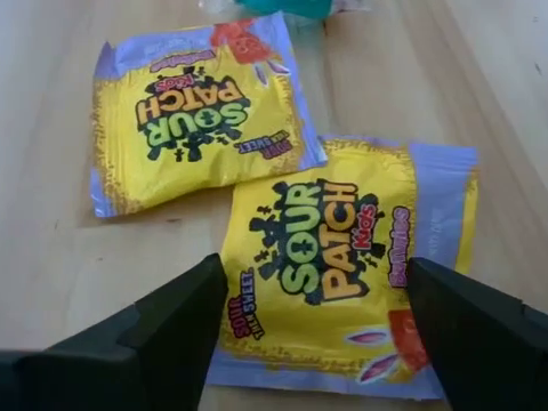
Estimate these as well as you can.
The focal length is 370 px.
What is the two-direction offset between the gripper axis and the yellow candy packet at (202, 121)? 3.7 cm left, 4.1 cm up.
Along the tool's pointing axis, how far past the tip is the yellow candy packet at (202, 121)? About 2.8 cm.
